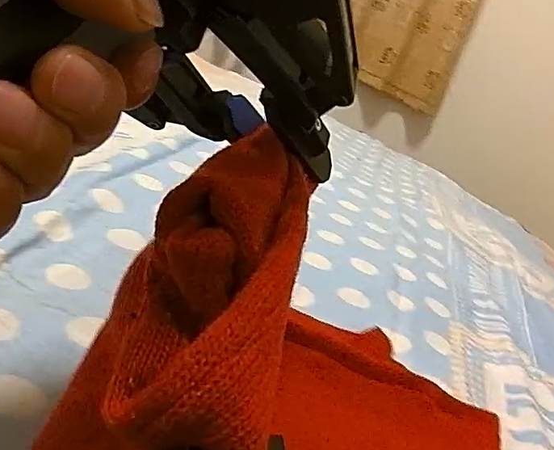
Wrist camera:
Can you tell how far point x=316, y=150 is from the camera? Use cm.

approximately 19.3 cm

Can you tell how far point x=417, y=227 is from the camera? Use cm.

approximately 70.3 cm

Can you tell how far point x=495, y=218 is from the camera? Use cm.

approximately 113.5 cm

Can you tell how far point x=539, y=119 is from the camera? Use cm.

approximately 190.0 cm

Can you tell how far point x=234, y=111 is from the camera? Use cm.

approximately 19.6 cm

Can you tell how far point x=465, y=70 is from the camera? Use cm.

approximately 193.1 cm

